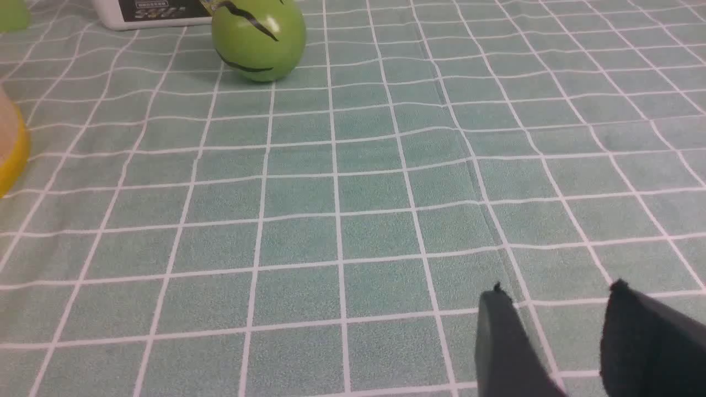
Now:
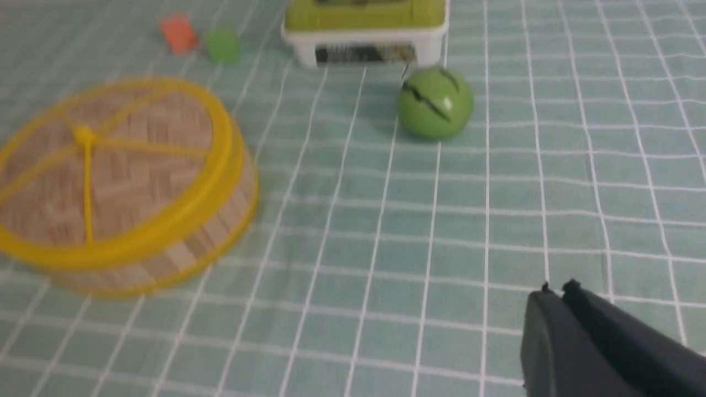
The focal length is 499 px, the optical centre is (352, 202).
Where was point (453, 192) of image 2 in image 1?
[291, 128]
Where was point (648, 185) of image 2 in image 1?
[505, 100]
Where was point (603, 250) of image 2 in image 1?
[468, 158]
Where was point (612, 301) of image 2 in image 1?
[490, 208]
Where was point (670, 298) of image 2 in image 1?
[554, 194]
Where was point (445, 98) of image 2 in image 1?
[269, 17]
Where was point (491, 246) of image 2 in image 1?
[340, 175]
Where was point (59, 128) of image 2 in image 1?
out of view
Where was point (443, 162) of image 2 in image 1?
[278, 101]
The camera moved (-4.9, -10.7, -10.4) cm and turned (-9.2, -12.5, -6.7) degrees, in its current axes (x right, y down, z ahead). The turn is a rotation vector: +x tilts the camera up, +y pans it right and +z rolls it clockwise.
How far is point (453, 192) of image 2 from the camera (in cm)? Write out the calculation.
Same point in image 1: (291, 128)
Lens distortion: small
Corrected for the turn = (291, 128) rotated by (9.2, 12.5, 6.7) degrees = (414, 43)
Disparity in y = 43 - 192 = -149 px
Pixels from centre = 43 - 202 = -159 px
Depth = (focal length × move down - pixels from centre × move ahead) / disparity = (499 × (-10.7) - (-159) × (-10.4)) / (-149) = (-5339.3 - 1653.6) / (-149) = -6992.9 / (-149) = 46.9 cm
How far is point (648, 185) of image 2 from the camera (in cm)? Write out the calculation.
Same point in image 1: (505, 100)
Lens distortion: small
Corrected for the turn = (505, 100) rotated by (9.2, 12.5, 6.7) degrees = (664, 26)
Disparity in y = 26 - 185 = -159 px
Pixels from centre = 26 - 202 = -176 px
Depth = (focal length × move down - pixels from centre × move ahead) / disparity = (499 × (-10.7) - (-176) × (-10.4)) / (-159) = (-5339.3 - 1830.4) / (-159) = -7169.7 / (-159) = 45.1 cm
